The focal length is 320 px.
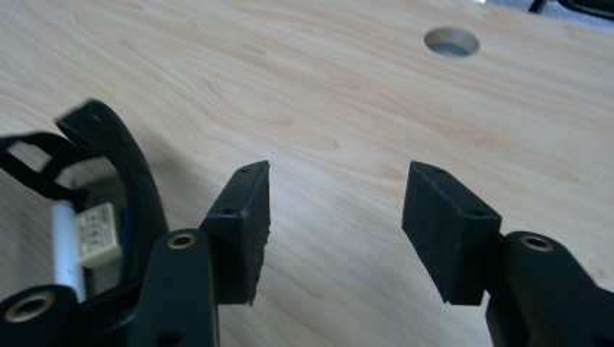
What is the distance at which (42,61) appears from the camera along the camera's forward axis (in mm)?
306

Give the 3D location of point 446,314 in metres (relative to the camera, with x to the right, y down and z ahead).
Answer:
(0.072, 0.073, 0.161)

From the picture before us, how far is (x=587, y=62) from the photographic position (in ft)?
0.876

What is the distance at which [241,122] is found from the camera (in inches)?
9.69

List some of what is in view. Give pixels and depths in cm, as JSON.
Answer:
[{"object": "table", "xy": [348, 93], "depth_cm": 25.9}, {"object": "pouch", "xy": [87, 188], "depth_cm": 21.5}]

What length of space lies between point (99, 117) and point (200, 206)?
0.076m

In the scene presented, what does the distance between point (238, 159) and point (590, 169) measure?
0.237m

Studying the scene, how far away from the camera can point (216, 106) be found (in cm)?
25.7

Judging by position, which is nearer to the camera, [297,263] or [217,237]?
[217,237]

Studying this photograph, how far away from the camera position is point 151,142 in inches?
9.37

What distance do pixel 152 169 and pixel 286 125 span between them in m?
0.102

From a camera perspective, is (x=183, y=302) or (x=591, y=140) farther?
(x=591, y=140)

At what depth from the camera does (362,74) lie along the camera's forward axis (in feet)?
0.892

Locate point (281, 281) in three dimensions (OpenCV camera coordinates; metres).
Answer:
(-0.014, 0.060, 0.175)

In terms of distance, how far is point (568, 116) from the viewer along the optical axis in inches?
9.20

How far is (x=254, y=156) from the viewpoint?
22.6 cm

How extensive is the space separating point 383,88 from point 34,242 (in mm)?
268

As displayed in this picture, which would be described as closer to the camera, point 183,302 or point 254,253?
point 183,302
